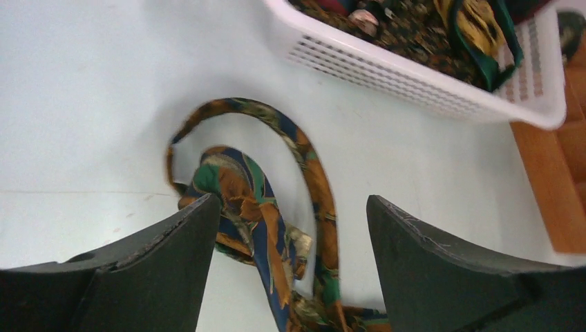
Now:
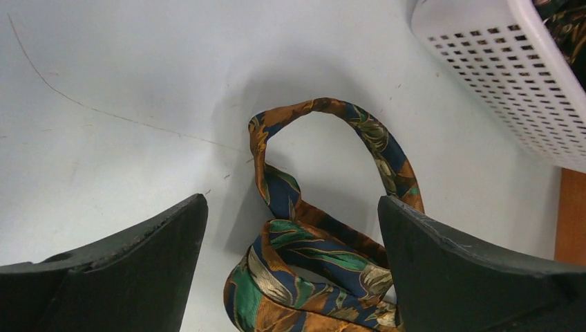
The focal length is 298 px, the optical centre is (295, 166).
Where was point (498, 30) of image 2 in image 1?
[310, 36]
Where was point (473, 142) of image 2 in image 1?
[383, 128]
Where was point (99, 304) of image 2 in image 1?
on the gripper
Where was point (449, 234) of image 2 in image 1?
on the gripper
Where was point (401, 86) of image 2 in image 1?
[282, 103]
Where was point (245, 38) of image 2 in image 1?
[121, 108]
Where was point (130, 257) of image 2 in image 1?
on the gripper
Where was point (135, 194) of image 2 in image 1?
[49, 246]
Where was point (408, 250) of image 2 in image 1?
on the gripper
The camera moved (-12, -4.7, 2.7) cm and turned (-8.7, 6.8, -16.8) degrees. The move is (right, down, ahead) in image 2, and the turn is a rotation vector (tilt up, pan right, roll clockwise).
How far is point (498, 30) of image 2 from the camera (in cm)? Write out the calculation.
Match in image 1: (310, 36)
Lens distortion: small
Corrected for the turn = (310, 36) rotated by (8.7, -6.8, 16.8) degrees = (322, -15)
Parallax in x = 322 - 498 = -176 px
Pixels from centre = 322 - 295 = 27 px
Depth = (focal length * move right - pixels from centre * move ahead) / parallax = (298 * (-12) - 27 * 2.7) / (-176) = (-3576 - 72.9) / (-176) = -3648.9 / (-176) = 20.7 cm
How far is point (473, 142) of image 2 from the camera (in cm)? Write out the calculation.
Match in image 1: (383, 128)
Lens distortion: small
Corrected for the turn = (383, 128) rotated by (8.7, -6.8, 16.8) degrees = (361, 105)
Parallax in x = 361 - 473 = -112 px
Pixels from centre = 361 - 295 = 66 px
Depth = (focal length * move right - pixels from centre * move ahead) / parallax = (298 * (-12) - 66 * 2.7) / (-112) = (-3576 - 178.2) / (-112) = -3754.2 / (-112) = 33.5 cm
